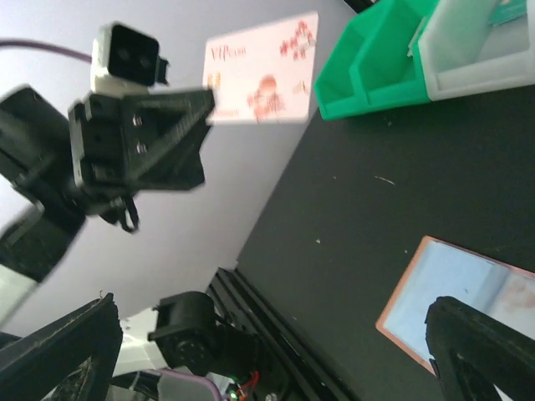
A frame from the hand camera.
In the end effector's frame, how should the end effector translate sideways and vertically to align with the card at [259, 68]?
Left 0.008m, up 0.059m.
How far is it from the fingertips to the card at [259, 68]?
0.139m.
